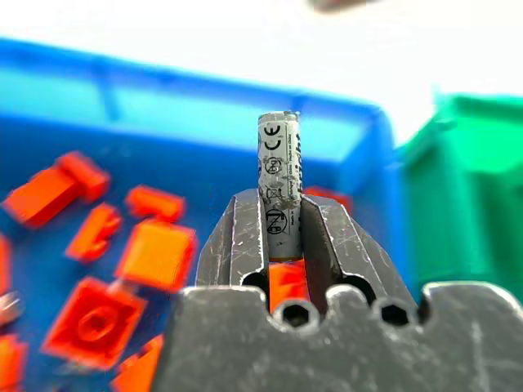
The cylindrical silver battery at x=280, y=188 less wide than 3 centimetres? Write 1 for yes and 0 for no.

1

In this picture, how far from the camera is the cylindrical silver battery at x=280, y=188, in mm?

98 millimetres.

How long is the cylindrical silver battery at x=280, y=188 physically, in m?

0.047 metres.

